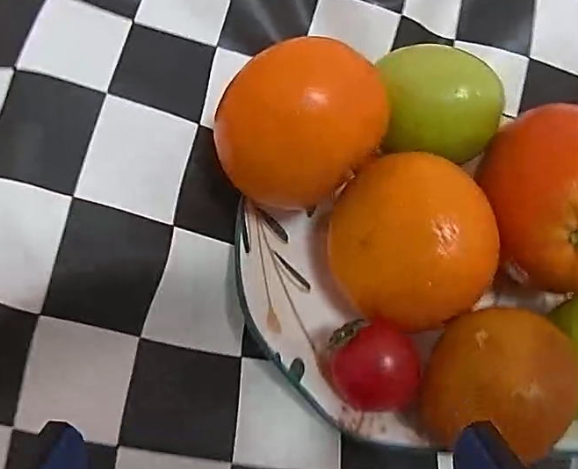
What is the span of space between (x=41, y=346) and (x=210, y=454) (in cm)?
6.7

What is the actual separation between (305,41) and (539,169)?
90mm

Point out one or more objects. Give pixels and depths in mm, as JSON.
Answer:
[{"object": "glossy black-and-white checked cloth", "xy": [53, 174], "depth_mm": 175}, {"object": "shallow plate", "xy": [263, 288], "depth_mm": 186}]

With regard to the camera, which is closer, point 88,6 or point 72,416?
point 72,416

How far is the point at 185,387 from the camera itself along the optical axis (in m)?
0.174

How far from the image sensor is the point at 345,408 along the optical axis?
0.571ft

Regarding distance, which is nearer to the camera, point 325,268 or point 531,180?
point 531,180

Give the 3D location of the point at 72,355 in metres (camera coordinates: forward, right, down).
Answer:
(0.166, -0.072, 0.039)

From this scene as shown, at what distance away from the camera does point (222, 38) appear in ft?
0.708

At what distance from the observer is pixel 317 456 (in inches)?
6.69

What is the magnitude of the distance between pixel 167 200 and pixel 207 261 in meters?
0.026

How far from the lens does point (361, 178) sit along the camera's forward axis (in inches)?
7.10

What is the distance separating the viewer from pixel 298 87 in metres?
0.163

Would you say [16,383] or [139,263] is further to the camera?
[139,263]

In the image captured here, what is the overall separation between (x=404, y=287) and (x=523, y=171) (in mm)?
60

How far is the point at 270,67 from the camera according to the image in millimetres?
163

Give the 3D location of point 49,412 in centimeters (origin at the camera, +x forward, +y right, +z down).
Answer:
(15.7, -7.8, 5.7)

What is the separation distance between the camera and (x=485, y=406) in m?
0.145
